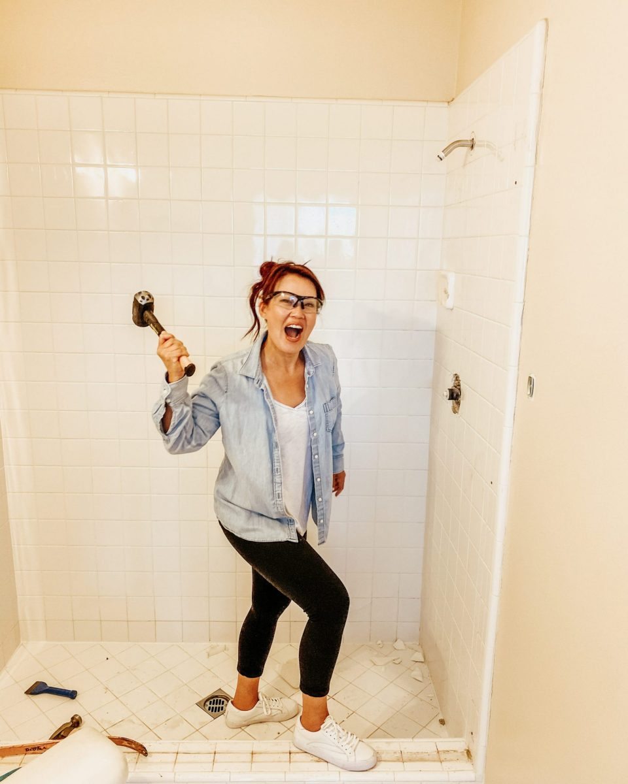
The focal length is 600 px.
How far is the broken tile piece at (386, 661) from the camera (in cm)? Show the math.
Opposite edges: (371, 661), (401, 660)
Actual size ≈ 11.7 cm
Size in pixels = √((401 - 371)² + (661 - 660)²) = 30 px
Distance = focal length · actual size / size in pixels = 600 · 11.7 / 30 = 234.0 cm
